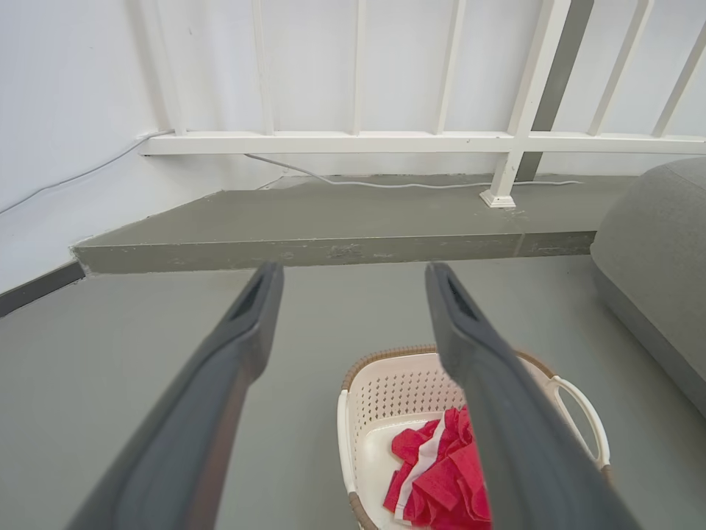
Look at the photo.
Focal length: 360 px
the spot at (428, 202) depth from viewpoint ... 957mm
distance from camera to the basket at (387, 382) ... 512mm
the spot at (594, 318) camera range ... 751mm
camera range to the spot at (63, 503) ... 447mm
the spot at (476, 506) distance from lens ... 408mm
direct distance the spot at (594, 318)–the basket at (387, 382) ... 510mm
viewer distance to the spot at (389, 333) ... 696mm
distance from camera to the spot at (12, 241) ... 637mm
